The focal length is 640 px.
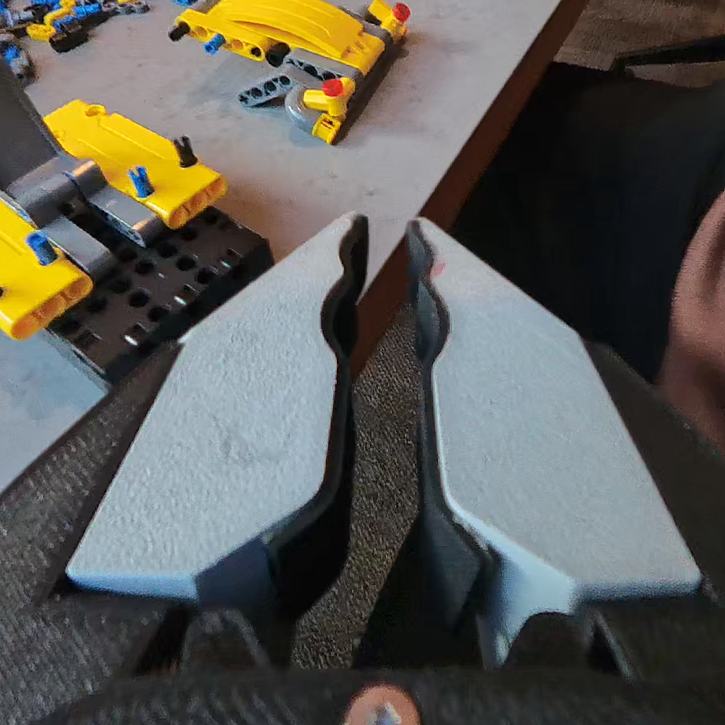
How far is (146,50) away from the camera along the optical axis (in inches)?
11.52

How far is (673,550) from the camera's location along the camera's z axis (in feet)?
0.23

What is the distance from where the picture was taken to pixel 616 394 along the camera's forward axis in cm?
8.6

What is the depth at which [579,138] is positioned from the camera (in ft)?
1.17

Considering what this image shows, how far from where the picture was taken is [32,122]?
18.5cm
